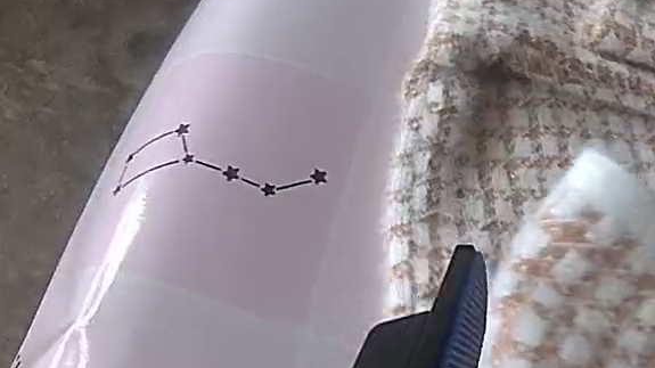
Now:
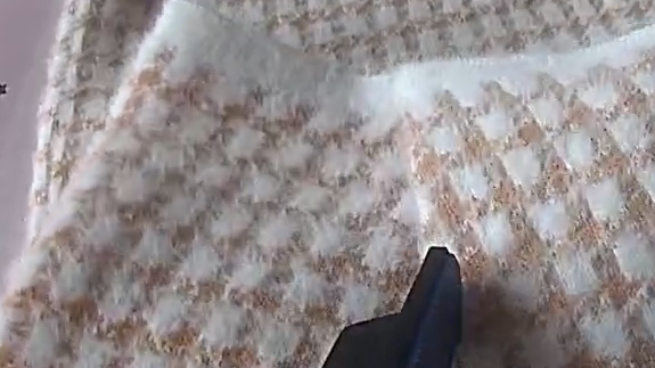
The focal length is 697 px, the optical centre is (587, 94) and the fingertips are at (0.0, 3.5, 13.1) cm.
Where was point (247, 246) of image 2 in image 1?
out of view
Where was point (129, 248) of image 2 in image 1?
out of view
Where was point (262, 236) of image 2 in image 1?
out of view
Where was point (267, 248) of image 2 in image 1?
out of view
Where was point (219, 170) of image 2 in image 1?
[637, 335]
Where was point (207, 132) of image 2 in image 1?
[621, 296]
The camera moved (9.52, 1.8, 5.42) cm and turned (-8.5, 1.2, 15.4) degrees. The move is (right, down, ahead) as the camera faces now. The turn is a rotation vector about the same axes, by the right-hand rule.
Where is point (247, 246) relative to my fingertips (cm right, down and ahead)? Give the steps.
In image 1: out of view, so can't triangulate
Depth by eye ≈ 12.6 cm
Right of the camera ≈ -6.8 cm
Down from the camera ≈ 3.0 cm
Offset = (right, down, depth) - fingertips = (-6.8, 3.0, 12.6) - (0.0, 3.5, 13.1) = (-6.8, -0.5, -0.5) cm
Would closing now pinch that exact spot? no
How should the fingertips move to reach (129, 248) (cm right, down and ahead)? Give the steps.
In image 1: out of view, so can't triangulate
Depth by eye ≈ 11.7 cm
Right of the camera ≈ -9.3 cm
Down from the camera ≈ 3.1 cm
Offset = (right, down, depth) - fingertips = (-9.3, 3.1, 11.7) - (0.0, 3.5, 13.1) = (-9.3, -0.4, -1.4) cm
Would closing now pinch that exact spot? no
